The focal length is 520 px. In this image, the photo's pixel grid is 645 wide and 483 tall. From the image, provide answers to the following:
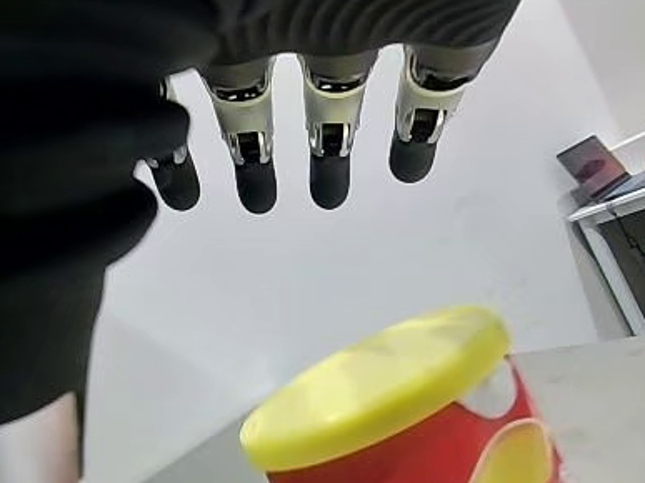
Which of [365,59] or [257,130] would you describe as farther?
[257,130]

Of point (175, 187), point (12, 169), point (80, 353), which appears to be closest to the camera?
point (12, 169)

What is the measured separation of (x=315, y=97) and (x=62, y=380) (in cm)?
9.3

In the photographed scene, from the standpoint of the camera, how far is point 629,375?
497 millimetres

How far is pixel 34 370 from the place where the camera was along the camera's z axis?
0.220ft

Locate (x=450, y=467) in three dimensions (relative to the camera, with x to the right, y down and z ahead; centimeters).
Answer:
(3.2, 5.7, 13.3)

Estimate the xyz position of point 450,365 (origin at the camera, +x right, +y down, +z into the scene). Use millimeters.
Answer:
(33, 32, 138)

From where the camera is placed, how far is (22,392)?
0.067m

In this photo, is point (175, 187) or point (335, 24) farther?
point (175, 187)

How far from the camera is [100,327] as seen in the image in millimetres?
976

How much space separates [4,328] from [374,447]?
3.79 inches

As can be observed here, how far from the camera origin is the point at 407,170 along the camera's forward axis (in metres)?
0.172

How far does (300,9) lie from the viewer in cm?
8.6

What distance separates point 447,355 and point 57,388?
3.90 inches

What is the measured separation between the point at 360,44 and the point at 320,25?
0.035 ft

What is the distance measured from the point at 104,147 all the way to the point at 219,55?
47 mm

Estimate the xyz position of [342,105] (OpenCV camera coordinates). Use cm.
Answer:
(0.5, -3.5, 14.1)

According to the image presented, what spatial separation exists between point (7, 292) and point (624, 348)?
612mm

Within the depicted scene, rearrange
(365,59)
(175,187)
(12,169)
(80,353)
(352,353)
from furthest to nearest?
(175,187)
(352,353)
(365,59)
(80,353)
(12,169)

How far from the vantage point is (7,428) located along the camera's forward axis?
6.7cm

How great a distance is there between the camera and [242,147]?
189 mm

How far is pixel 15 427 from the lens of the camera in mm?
68
